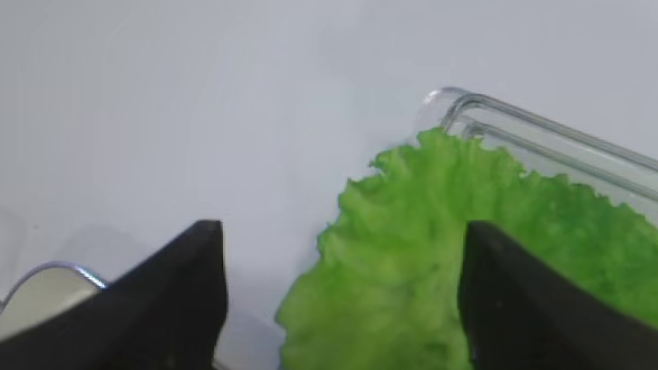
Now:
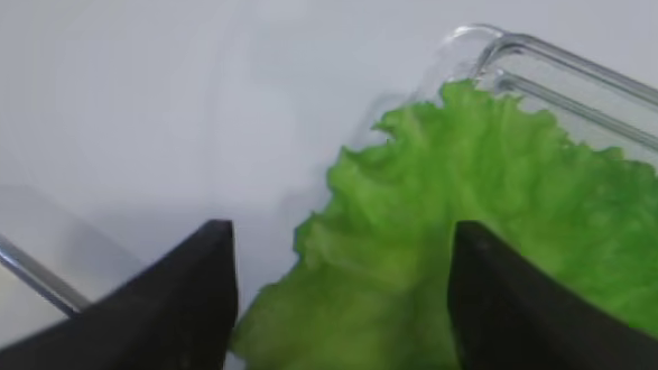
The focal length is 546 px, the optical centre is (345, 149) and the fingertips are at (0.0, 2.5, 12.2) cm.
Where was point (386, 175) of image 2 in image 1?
[380, 198]
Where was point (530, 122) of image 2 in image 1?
[491, 157]
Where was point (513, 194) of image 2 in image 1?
[481, 210]
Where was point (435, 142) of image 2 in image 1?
[416, 173]
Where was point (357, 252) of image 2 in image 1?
[361, 254]
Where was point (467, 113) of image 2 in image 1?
[440, 152]
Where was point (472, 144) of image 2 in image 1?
[445, 173]
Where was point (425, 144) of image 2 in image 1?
[409, 175]
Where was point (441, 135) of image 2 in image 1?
[420, 168]
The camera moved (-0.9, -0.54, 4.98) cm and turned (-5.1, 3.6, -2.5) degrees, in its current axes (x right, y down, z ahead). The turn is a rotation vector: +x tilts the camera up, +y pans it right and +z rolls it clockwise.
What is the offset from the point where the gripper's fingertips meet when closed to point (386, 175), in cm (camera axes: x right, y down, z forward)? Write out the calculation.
Match in image 1: (380, 198)
Lens distortion: small
Corrected for the turn = (380, 198) rotated by (5.1, -3.6, 2.5) degrees = (344, 150)
Shift in x = 344 - 386 = -42 px
Pixels from centre = 344 - 345 = -1 px
Depth = (focal length × move right - pixels from centre × move ahead) / shift = (546 × (-0.9) - (-1) × 4.98) / (-42) = (-491.4 - (-4.98)) / (-42) = -486.42 / (-42) = 11.6 cm
Right of the camera = (x - centre x) × depth / focal length = (386 - 345) × 11.6 / 546 = 0.9 cm
Down from the camera = (y - centre y) × depth / focal length = (175 - 149) × 11.6 / 546 = 0.6 cm
From the fingertips = (right, down, depth) - fingertips = (0.9, 0.6, 11.6) - (0.0, 2.5, 12.2) = (0.9, -1.9, -0.6) cm
Is that point where the fingertips would close? no
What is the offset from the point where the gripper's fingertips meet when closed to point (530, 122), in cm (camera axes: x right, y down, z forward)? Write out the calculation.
Match in image 1: (491, 157)
Lens distortion: small
Corrected for the turn = (491, 157) rotated by (5.1, -3.6, 2.5) degrees = (456, 114)
Shift in x = 456 - 530 = -74 px
Pixels from centre = 456 - 345 = 111 px
Depth = (focal length × move right - pixels from centre × move ahead) / shift = (546 × (-0.9) - 111 × 4.98) / (-74) = (-491.4 - 552.78) / (-74) = -1044.18 / (-74) = 14.1 cm
Right of the camera = (x - centre x) × depth / focal length = (530 - 345) × 14.1 / 546 = 4.8 cm
Down from the camera = (y - centre y) × depth / focal length = (122 - 149) × 14.1 / 546 = -0.7 cm
From the fingertips = (right, down, depth) - fingertips = (4.8, -0.7, 14.1) - (0.0, 2.5, 12.2) = (4.8, -3.2, 1.9) cm
Is that point where the fingertips would close? no
